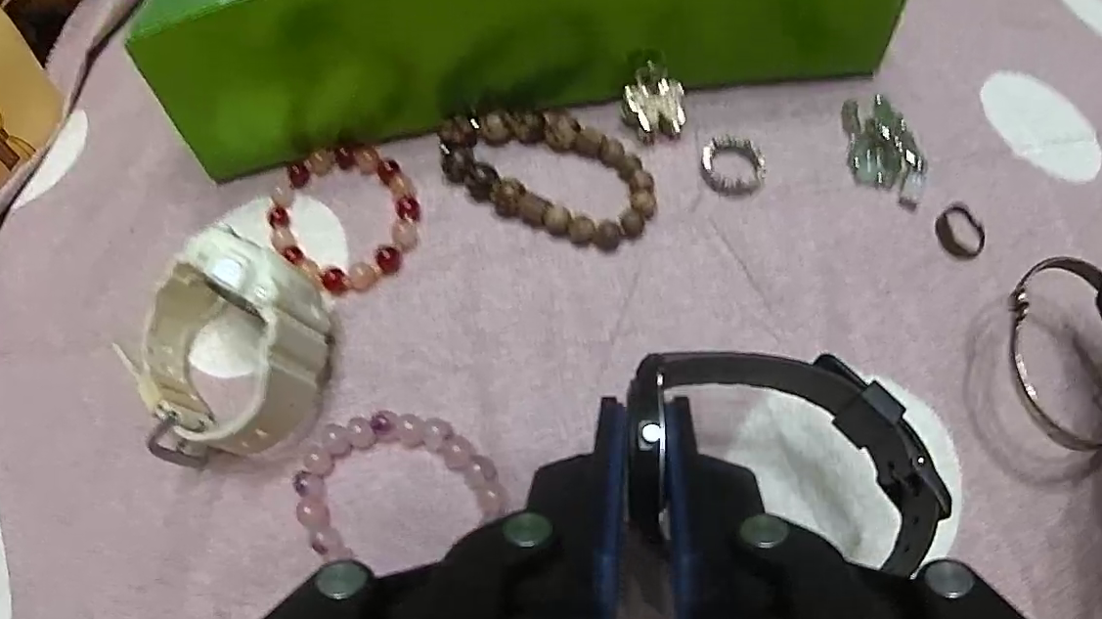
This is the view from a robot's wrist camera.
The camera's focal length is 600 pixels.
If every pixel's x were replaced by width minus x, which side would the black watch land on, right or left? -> left
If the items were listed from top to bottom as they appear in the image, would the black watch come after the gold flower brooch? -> yes
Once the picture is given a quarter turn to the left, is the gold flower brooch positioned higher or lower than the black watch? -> lower
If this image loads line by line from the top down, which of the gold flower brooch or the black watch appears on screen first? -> the gold flower brooch
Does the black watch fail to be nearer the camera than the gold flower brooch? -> no
